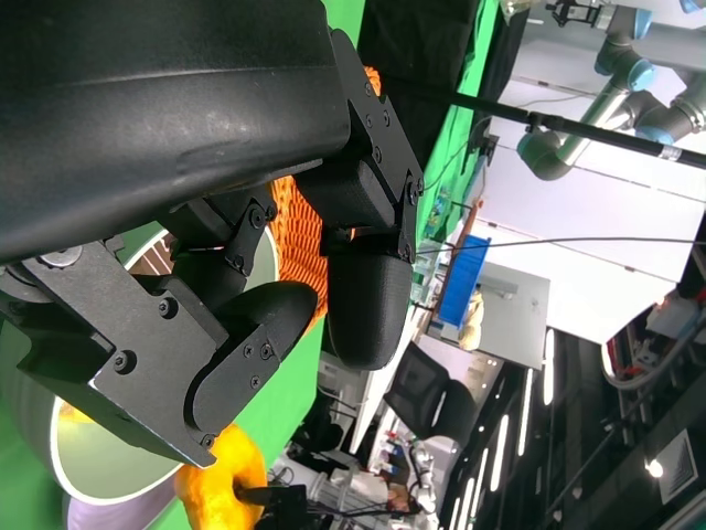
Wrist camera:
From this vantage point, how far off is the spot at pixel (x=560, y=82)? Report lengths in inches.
Around 71 in.

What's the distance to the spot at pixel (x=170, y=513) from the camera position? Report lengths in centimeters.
I'd estimate 52 cm.

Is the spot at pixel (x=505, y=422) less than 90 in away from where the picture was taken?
no

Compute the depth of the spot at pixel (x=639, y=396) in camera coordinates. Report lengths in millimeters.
About 4129 mm.

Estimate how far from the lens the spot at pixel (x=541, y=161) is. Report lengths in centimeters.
The camera is 151 cm from the spot at pixel (x=541, y=161).

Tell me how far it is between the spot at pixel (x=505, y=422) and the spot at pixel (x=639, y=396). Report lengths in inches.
Best guess: 67 in.

